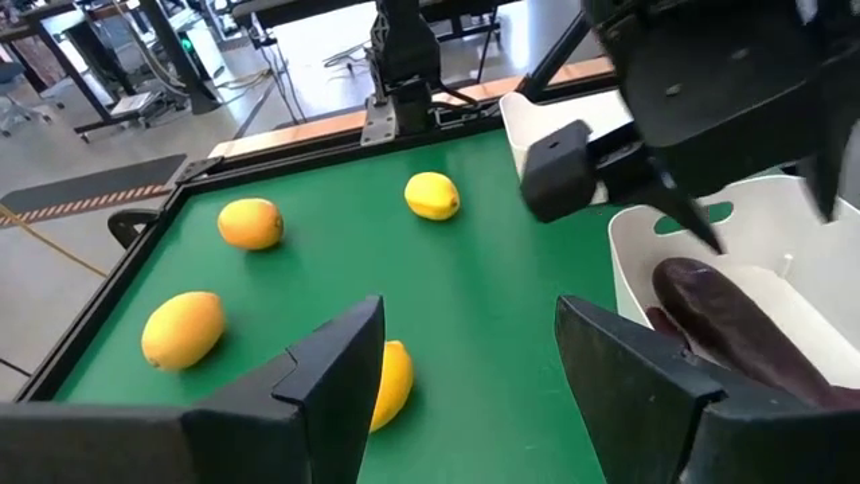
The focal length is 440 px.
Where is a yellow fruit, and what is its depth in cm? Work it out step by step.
Pixel: (393, 383)
Edge pixels: (388, 423), (402, 343)
Apparent span = √((402 - 388)² + (423 - 343)²) = 81 px
Actual span ≈ 5.5 cm
Depth = focal length · actual span / apparent span = 440 · 5.5 / 81 = 29.9 cm
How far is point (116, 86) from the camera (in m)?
3.849
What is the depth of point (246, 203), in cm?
48.8
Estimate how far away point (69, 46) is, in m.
3.493
